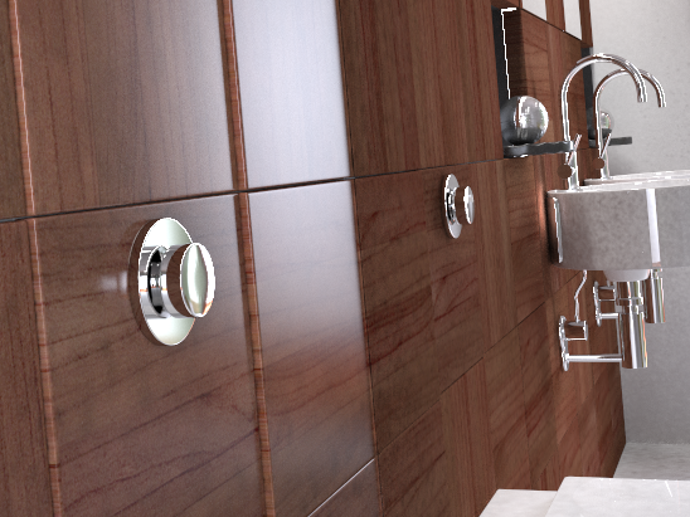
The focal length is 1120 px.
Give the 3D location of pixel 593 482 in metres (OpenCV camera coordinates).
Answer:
(0.26, 0.23, 1.22)

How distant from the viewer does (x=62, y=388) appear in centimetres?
72

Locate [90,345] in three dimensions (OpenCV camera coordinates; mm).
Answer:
(-173, 59, 753)

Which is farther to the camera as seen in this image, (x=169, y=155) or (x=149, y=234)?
(x=169, y=155)

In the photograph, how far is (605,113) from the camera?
1.17 metres

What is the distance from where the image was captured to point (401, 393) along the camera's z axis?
1279mm

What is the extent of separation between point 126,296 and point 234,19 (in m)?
0.31

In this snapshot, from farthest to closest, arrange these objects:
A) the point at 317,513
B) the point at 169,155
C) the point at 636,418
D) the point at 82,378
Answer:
1. the point at 636,418
2. the point at 317,513
3. the point at 169,155
4. the point at 82,378

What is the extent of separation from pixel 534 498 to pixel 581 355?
0.55ft

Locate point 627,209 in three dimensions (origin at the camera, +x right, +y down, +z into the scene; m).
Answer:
(0.29, -0.05, 1.18)

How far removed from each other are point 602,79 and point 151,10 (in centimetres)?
52

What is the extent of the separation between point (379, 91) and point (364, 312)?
0.83 ft

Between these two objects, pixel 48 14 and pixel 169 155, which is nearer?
pixel 48 14

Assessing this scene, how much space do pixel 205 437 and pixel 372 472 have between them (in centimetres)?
41

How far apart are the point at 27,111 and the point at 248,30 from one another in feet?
1.17

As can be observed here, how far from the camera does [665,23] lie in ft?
3.75

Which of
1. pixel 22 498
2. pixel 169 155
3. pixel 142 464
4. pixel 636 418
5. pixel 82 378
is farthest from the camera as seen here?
pixel 636 418

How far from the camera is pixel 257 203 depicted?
1.01 metres

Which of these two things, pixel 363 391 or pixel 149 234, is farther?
pixel 363 391

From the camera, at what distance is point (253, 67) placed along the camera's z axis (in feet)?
3.34

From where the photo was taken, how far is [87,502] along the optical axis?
0.74m

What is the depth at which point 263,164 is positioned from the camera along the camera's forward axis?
103 centimetres

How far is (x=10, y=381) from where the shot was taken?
2.22 ft
